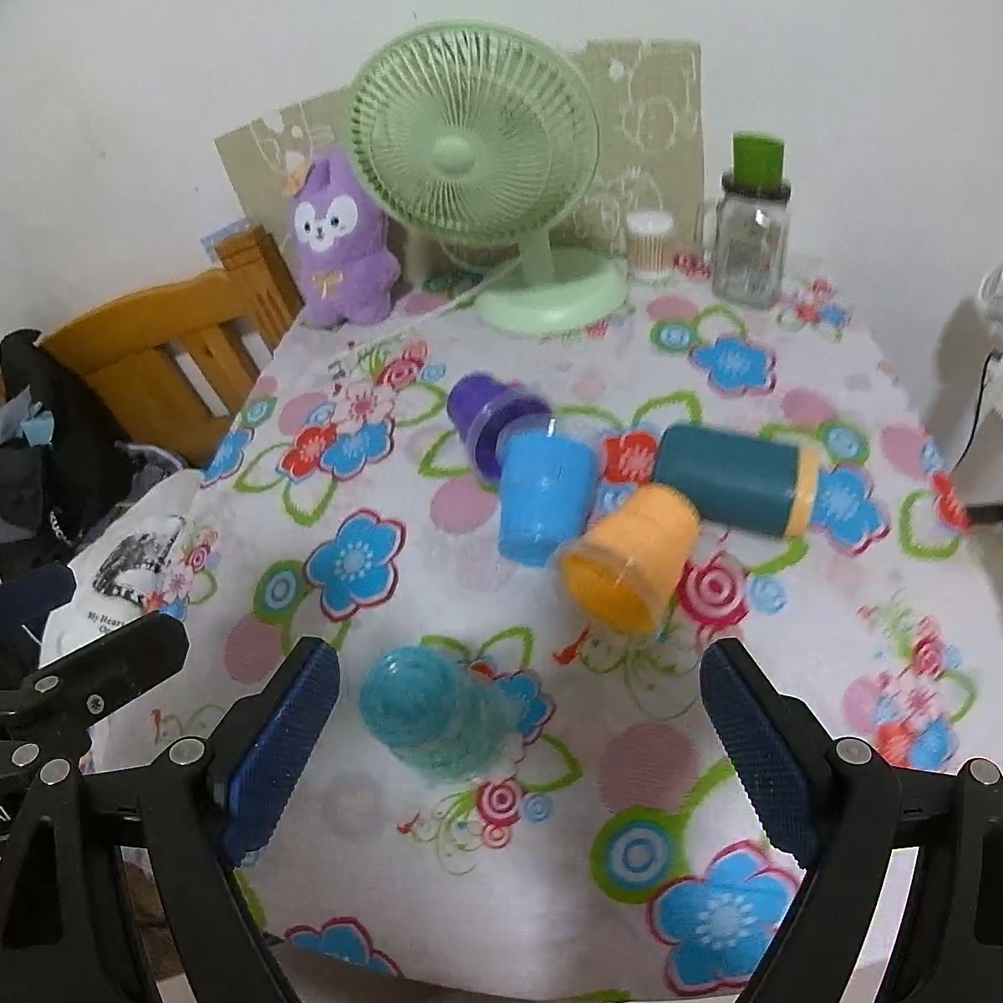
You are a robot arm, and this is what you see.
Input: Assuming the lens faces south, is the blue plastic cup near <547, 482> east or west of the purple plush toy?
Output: west
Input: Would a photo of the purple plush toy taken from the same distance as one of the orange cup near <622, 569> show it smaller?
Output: no
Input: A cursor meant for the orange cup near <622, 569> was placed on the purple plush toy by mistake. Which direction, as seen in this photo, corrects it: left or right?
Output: right
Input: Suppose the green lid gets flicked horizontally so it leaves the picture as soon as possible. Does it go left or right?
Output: right
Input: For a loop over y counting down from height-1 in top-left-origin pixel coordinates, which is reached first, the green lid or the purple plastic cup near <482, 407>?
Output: the purple plastic cup
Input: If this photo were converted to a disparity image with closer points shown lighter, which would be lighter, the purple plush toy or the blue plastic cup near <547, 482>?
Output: the blue plastic cup
